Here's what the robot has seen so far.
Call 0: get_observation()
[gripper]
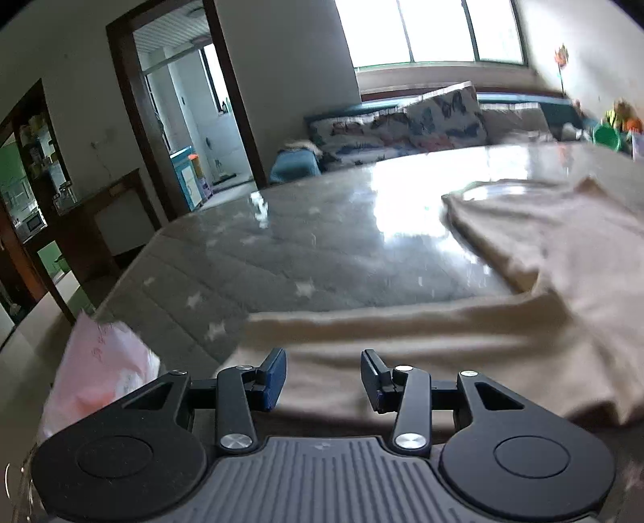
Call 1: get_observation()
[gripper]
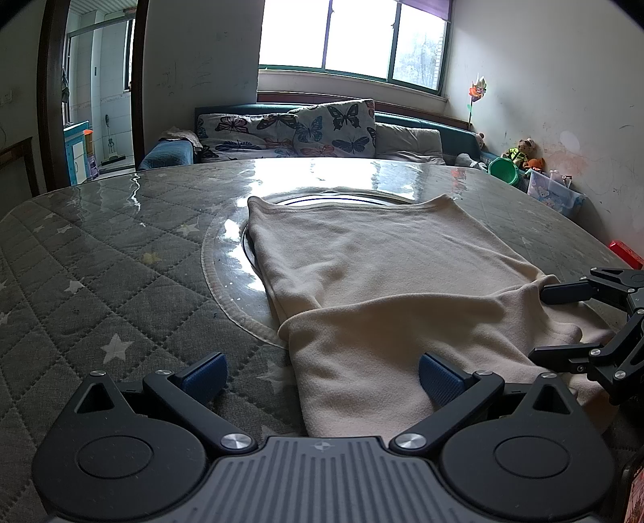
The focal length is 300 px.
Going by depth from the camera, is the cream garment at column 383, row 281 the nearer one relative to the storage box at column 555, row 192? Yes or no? yes
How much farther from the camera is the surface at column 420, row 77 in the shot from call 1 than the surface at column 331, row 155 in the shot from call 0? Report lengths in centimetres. 83 cm
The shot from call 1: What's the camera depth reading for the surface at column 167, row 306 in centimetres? 19 cm
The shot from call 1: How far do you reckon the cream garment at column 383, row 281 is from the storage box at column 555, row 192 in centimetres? 203 cm
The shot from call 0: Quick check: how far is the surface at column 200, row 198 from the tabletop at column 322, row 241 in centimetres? 329 cm
